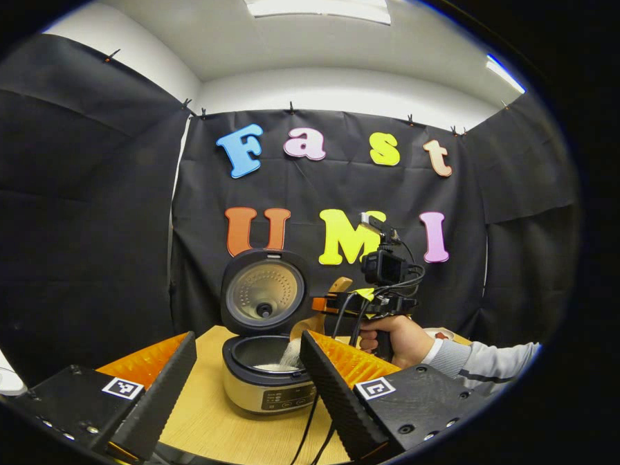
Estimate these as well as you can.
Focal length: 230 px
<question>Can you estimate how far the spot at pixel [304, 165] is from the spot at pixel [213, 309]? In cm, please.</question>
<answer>I'd say 93.2 centimetres.</answer>
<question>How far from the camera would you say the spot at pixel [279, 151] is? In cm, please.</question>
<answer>Depth: 108.4 centimetres.</answer>
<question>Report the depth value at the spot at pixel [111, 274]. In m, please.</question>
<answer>I'd say 0.589 metres.</answer>
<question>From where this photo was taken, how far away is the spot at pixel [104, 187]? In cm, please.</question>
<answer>The camera is 54.8 centimetres from the spot at pixel [104, 187].</answer>
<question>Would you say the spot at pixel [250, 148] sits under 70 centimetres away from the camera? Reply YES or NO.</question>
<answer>NO.</answer>
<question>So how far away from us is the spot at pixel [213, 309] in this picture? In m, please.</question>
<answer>Roughly 0.927 metres.</answer>
